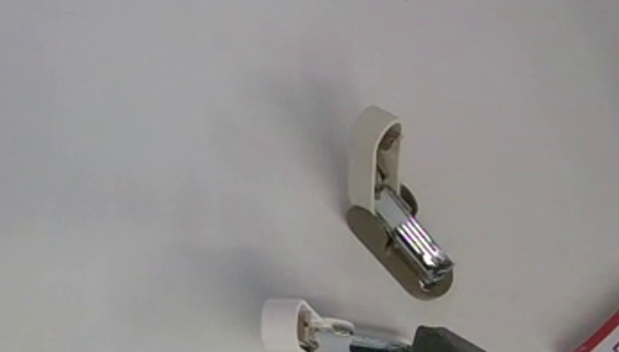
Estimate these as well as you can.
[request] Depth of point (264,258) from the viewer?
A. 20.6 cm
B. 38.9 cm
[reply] B
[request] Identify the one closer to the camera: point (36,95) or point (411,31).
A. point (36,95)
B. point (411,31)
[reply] A
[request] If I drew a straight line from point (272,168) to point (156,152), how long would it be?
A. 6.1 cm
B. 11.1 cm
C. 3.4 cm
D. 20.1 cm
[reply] A
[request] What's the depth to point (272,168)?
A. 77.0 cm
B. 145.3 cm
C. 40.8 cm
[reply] C
